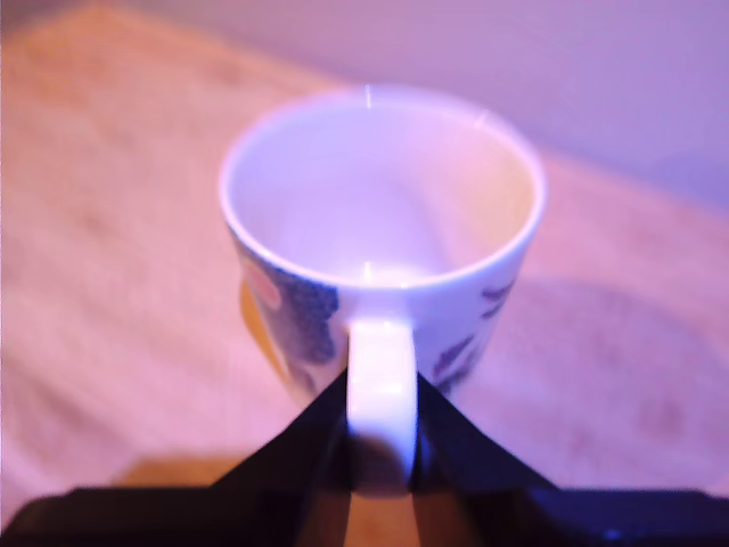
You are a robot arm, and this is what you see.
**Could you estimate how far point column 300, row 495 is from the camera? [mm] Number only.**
74

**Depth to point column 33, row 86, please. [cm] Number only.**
32.0

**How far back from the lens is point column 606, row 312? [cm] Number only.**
22.1

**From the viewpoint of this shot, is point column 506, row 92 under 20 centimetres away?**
Nope.

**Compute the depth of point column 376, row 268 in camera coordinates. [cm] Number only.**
20.1

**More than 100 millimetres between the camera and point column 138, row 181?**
Yep.

